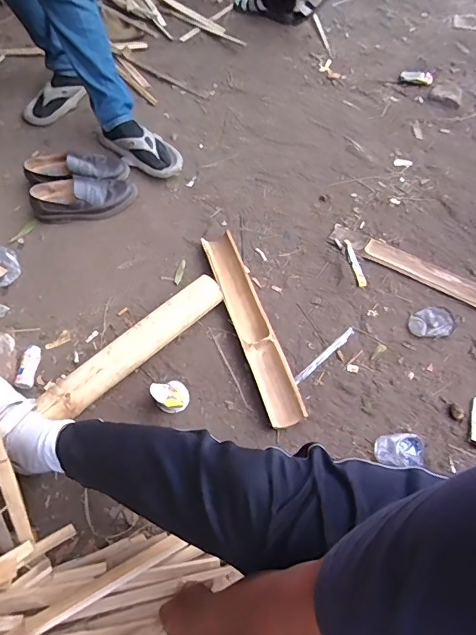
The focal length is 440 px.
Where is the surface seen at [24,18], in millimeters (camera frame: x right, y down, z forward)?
(-598, -835, 1229)

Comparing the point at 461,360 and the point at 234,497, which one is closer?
the point at 234,497

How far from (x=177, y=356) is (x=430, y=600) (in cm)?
78.5

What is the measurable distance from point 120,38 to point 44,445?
141.3 cm

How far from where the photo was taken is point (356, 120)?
1.397 metres

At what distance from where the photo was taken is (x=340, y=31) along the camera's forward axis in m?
1.667

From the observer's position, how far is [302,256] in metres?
1.128

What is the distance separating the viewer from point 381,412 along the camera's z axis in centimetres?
92.4

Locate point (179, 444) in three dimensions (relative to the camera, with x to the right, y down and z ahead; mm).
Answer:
(-77, 169, 586)

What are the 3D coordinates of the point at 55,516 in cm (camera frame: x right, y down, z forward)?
(-34.0, 37.2, 82.2)

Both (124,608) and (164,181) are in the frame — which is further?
(164,181)

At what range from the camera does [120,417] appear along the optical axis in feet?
3.018

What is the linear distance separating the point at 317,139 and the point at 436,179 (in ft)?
1.227

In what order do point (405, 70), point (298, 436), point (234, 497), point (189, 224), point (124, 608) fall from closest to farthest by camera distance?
1. point (234, 497)
2. point (124, 608)
3. point (298, 436)
4. point (189, 224)
5. point (405, 70)

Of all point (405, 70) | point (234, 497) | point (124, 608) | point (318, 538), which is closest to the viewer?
point (318, 538)

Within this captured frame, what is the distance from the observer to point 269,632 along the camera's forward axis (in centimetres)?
39.1

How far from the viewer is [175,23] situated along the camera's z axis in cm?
161.2

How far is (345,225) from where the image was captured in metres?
1.178

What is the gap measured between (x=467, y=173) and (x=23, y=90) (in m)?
1.388

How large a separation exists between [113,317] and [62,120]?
73.8cm

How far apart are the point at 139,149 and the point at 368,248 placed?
2.188ft

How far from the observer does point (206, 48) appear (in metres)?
1.551

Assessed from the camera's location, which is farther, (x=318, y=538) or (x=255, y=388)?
(x=255, y=388)
